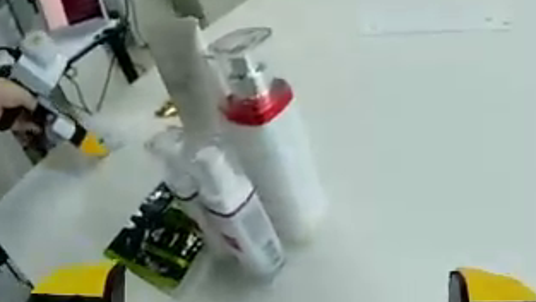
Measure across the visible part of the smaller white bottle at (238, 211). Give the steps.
Physical span ≈ 3.3 cm
Endpoints: (213, 224), (259, 201)
Span in pixels = √((259 − 213)² + (224 − 201)²) = 51 px
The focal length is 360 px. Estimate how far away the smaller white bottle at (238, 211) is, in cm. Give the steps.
Depth = focal length × physical span ÷ span in pixels = 360 × 3.3 ÷ 51 = 23.3 cm
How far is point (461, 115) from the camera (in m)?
0.343
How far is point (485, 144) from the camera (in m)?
0.297
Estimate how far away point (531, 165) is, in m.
0.253
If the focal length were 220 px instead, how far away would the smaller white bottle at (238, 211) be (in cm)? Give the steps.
Depth = focal length × physical span ÷ span in pixels = 220 × 3.3 ÷ 51 = 14.2 cm
